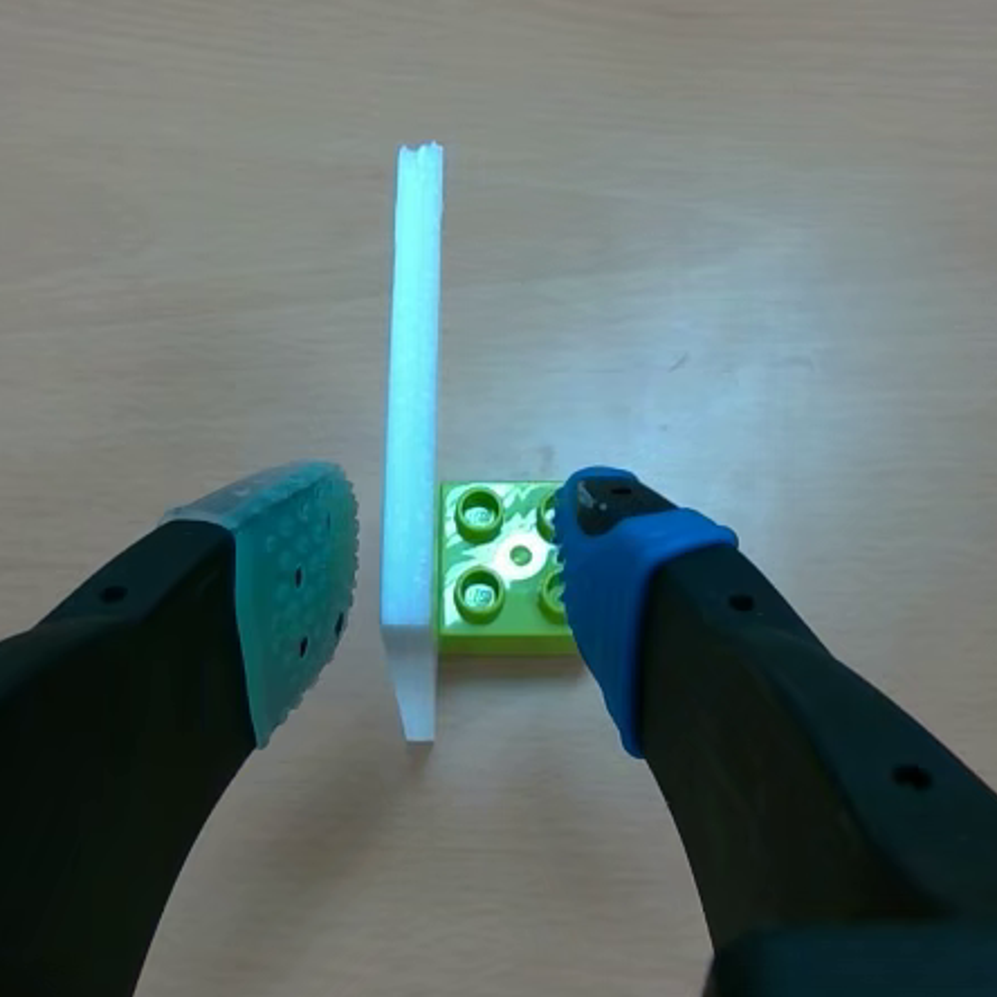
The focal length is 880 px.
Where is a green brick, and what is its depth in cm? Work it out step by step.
Position in the image: (501, 582)
Edges: (505, 483), (505, 654)
Apparent size = 654 - 483 = 171 px
True size ≈ 3.4 cm
Distance from the camera = focal length · true size / apparent size = 880 · 3.4 / 171 = 17.5 cm
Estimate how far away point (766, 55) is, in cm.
25.2
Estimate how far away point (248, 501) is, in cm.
10.5
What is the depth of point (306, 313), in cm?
21.3
